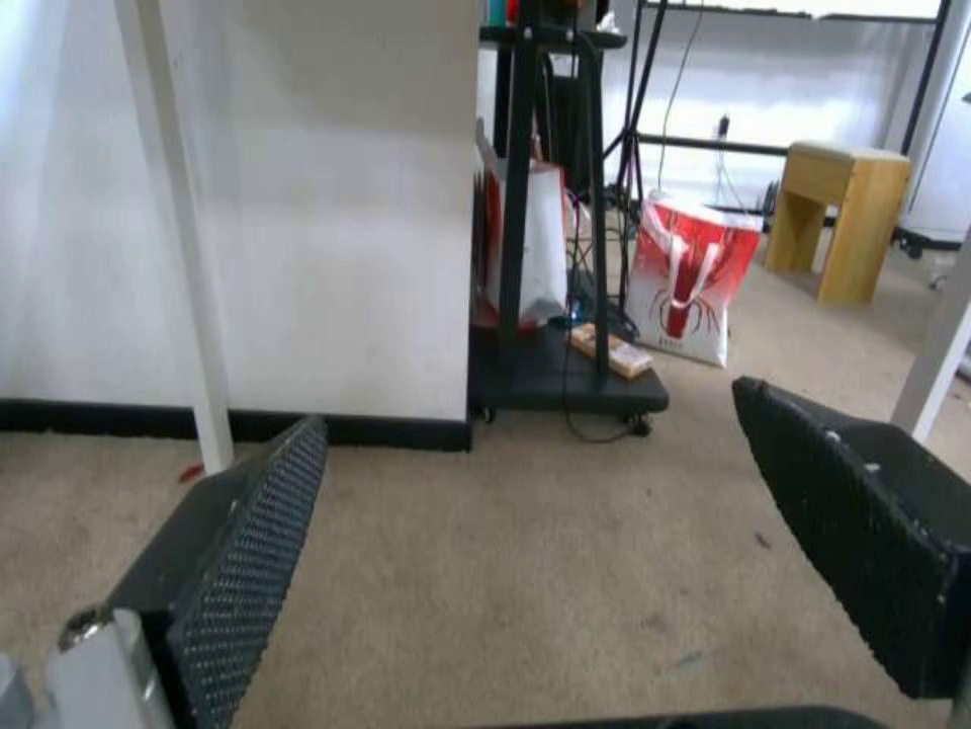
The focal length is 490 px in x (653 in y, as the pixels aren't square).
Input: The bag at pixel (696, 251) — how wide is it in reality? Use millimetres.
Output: 253 millimetres wide.
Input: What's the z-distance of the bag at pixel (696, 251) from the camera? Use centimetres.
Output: It's roughly 123.7 centimetres from the lens.
